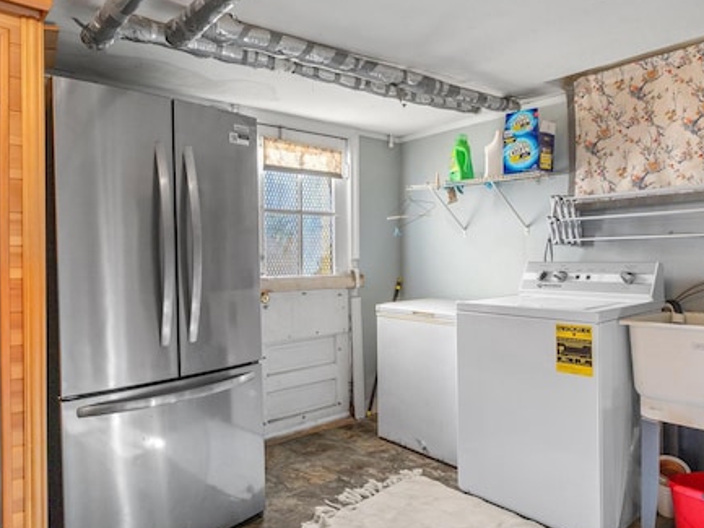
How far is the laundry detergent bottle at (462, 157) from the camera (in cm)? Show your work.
Edges: (458, 135), (463, 181)
Real span ≈ 30.8 cm
Span in pixels = sqrt((463 - 458)^2 + (181 - 135)^2) = 46 px
Focal length ≈ 520 px
Distance = focal length * real span / span in pixels = 520 * 30.8 / 46 = 348.2 cm
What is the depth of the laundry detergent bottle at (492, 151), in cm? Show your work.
Edges: (495, 129), (493, 180)
Real span ≈ 31.2 cm
Span in pixels = sqrt((495 - 493)^2 + (180 - 129)^2) = 51 px
Distance = focal length * real span / span in pixels = 520 * 31.2 / 51 = 318.1 cm
